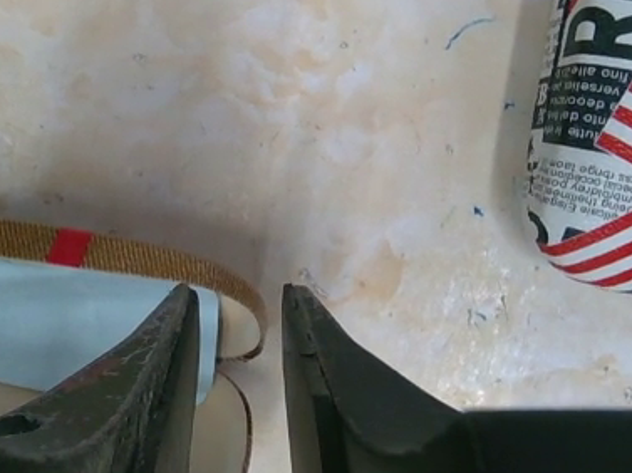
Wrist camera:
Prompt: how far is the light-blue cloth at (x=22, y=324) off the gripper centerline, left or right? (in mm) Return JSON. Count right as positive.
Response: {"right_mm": -70}

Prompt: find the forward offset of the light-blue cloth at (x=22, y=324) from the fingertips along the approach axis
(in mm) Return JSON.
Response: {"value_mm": 23}

